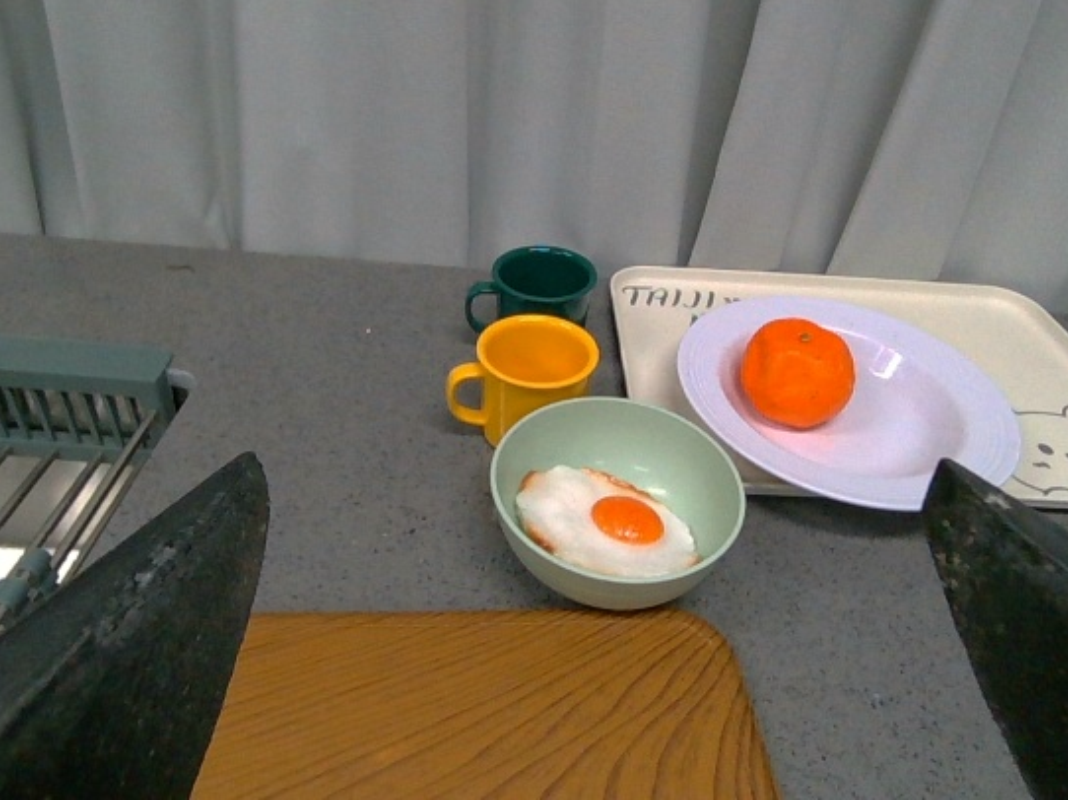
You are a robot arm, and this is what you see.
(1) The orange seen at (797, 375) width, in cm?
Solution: 7.3 centimetres
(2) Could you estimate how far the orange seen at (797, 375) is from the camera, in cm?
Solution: 51.3 centimetres
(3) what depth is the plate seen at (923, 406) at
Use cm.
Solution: 56.7 centimetres
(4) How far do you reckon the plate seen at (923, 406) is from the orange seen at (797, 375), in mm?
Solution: 127 millimetres
